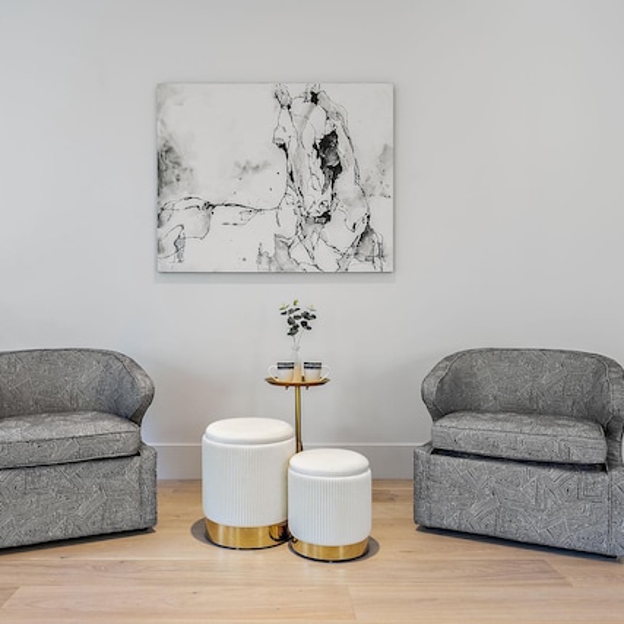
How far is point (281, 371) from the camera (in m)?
3.025
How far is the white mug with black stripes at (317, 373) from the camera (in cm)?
303.3
